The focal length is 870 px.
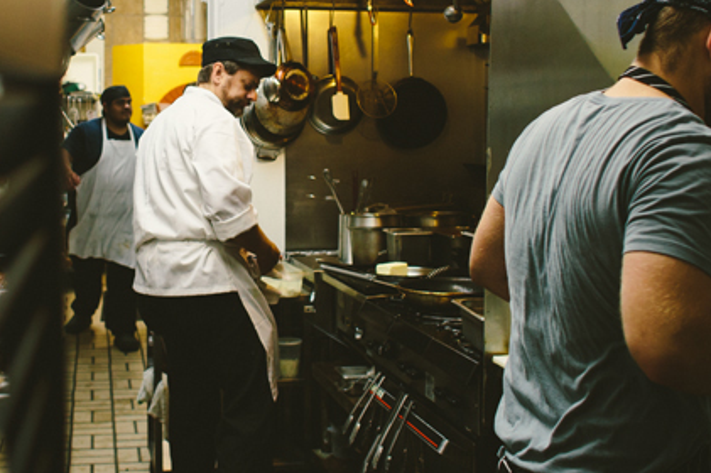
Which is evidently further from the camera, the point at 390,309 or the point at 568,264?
the point at 390,309

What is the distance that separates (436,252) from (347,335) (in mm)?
663

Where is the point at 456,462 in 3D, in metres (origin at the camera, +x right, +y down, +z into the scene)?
(0.25, 0.58, 2.41)

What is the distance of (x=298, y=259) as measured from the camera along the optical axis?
4.21 m

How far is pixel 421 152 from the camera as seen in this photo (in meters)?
4.55

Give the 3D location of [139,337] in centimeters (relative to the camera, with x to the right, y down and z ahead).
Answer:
(-151, 70, 606)

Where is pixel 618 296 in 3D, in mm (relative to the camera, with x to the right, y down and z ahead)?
(409, 90, 1484)

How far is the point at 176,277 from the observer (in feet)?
9.21

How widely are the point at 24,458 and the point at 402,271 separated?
2.67 meters

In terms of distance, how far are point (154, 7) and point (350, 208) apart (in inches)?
295

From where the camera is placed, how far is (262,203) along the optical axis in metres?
4.35

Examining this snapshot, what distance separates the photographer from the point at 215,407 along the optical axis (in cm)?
298

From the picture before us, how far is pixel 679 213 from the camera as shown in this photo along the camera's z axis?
53.5 inches

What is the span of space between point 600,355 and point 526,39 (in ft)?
3.30

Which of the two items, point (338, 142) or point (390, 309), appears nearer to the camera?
point (390, 309)

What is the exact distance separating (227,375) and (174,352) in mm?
203

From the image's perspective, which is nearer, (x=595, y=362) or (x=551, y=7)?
(x=595, y=362)

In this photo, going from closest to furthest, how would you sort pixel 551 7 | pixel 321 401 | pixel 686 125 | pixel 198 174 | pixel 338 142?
pixel 686 125 < pixel 551 7 < pixel 198 174 < pixel 321 401 < pixel 338 142

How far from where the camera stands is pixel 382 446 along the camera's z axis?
9.25 feet

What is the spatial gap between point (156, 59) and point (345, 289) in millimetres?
5072

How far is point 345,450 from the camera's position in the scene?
10.8 ft

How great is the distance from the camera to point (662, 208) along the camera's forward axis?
1.37 meters

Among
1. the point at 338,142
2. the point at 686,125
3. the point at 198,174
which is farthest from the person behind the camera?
the point at 338,142
